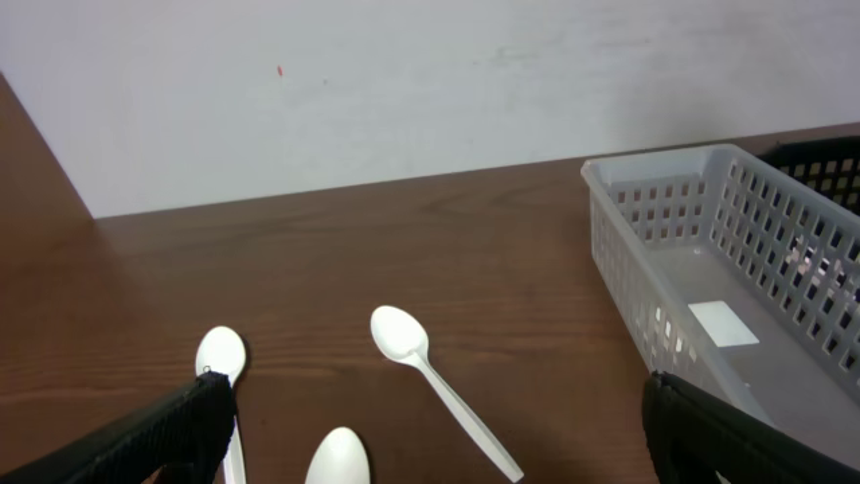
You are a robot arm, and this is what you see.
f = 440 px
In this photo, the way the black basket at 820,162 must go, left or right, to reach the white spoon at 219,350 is left.
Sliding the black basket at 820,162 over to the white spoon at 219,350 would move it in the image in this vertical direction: down.
